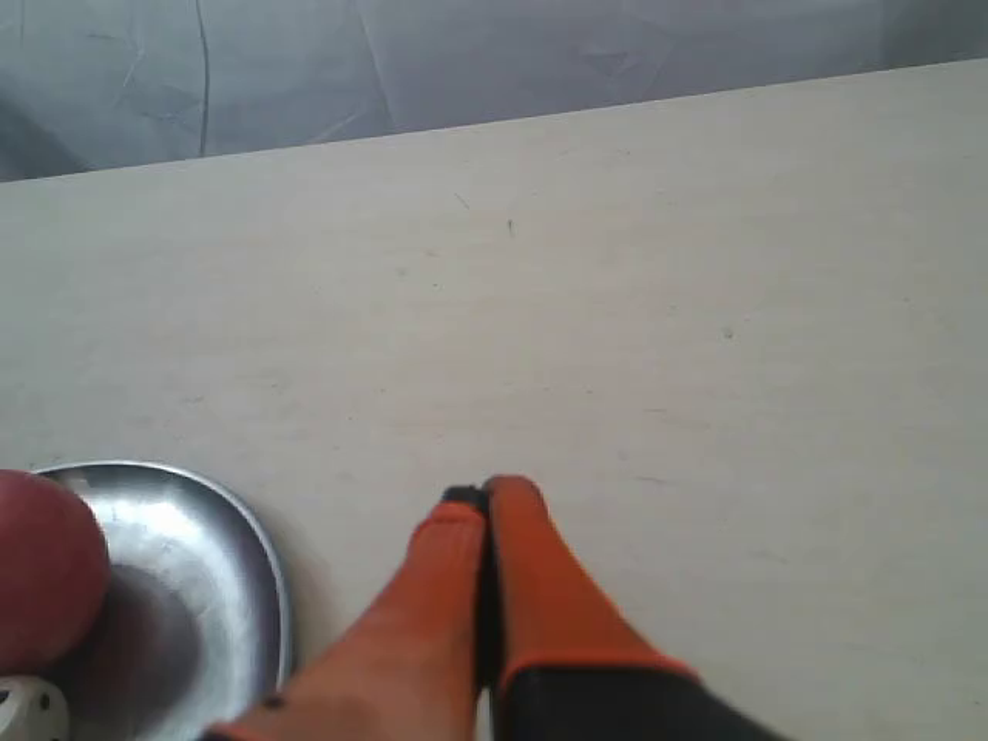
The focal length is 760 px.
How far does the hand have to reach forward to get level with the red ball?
about 5.6 in
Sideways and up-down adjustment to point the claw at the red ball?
left 6.6 in, then down 4.2 in
